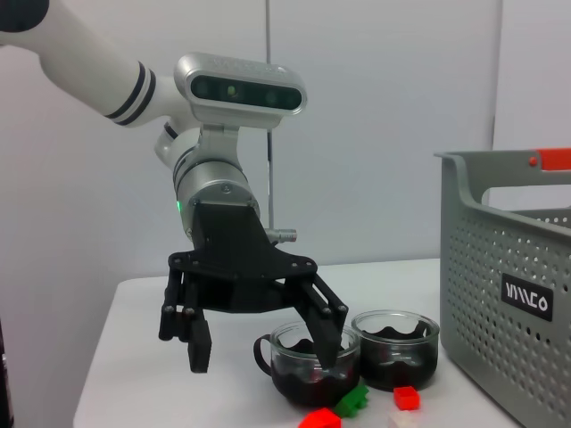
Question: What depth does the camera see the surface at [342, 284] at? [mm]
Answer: 778 millimetres

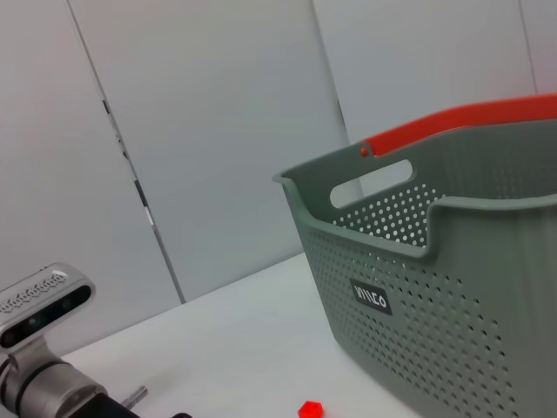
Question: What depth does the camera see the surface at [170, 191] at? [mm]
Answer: 850 millimetres

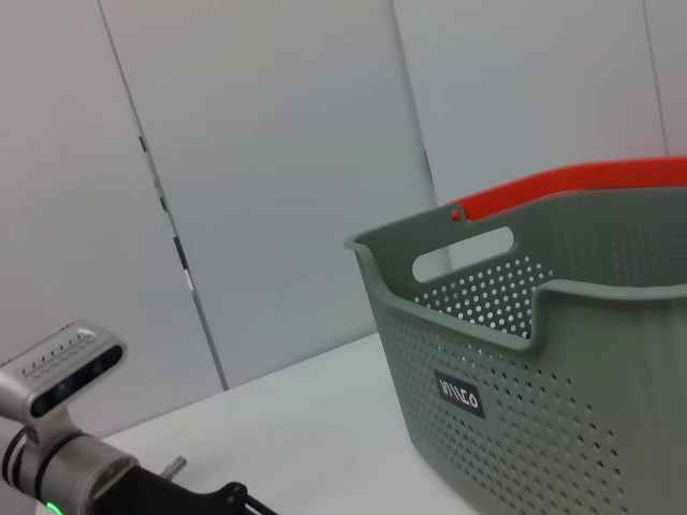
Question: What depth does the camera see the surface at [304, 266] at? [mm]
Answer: 901 millimetres

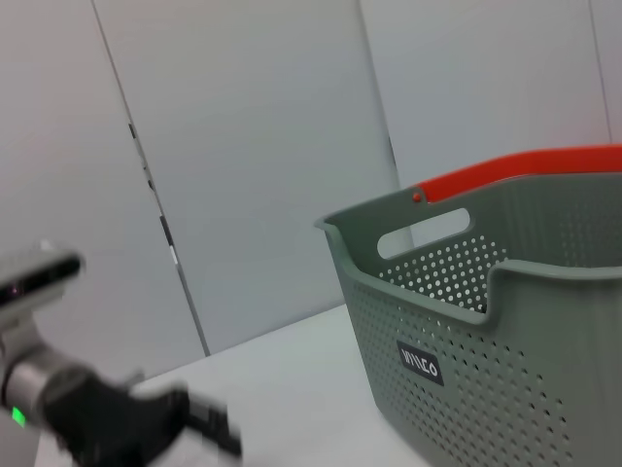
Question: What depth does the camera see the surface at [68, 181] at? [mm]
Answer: 793 millimetres

